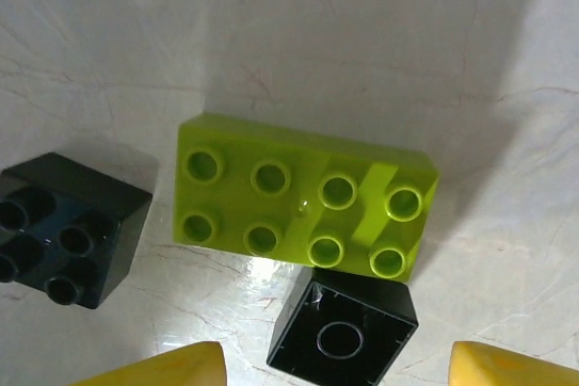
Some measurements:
Operator: How far does the long green brick at (x=302, y=206) sit from the gripper fingertips? Answer in centimetres. Round it.
Robot: 4 cm
Operator: gripper axis vs the studded black brick at (x=65, y=228): inside 3 cm? Yes or no?
Robot: no
Operator: What distance lies between the upturned black brick at (x=341, y=336) and the tips of the gripper? Answer in centimetres. Round it.
Robot: 2 cm
Operator: From where this photo was taken, how far away is the studded black brick at (x=65, y=228)? Answer in centimetres. Round it.
Robot: 10 cm
